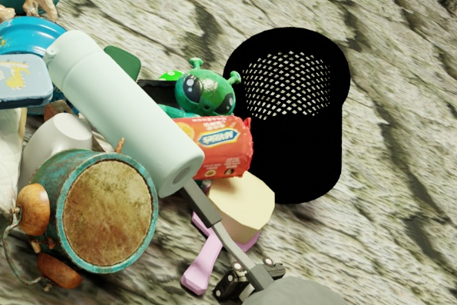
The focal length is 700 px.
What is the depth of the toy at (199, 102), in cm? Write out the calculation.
Opposite edges: (197, 57), (197, 180)
Physical size parallel to the image plane ≈ 16.2 cm
Size in the image = 180 - 57 = 123 px
Distance = focal length · physical size / size in the image = 700 · 16.2 / 123 = 92.2 cm
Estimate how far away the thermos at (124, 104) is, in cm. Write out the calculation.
Opposite edges: (55, 39), (191, 181)
Physical size parallel to the image plane ≈ 20.8 cm
Size in the image = √((191 - 55)² + (181 - 39)²) = 197 px
Distance = focal length · physical size / size in the image = 700 · 20.8 / 197 = 73.9 cm
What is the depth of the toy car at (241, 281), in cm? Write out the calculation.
Opposite edges: (213, 296), (281, 263)
Physical size parallel to the image plane ≈ 8.4 cm
Size in the image = √((281 - 213)² + (296 - 263)²) = 76 px
Distance = focal length · physical size / size in the image = 700 · 8.4 / 76 = 77.4 cm
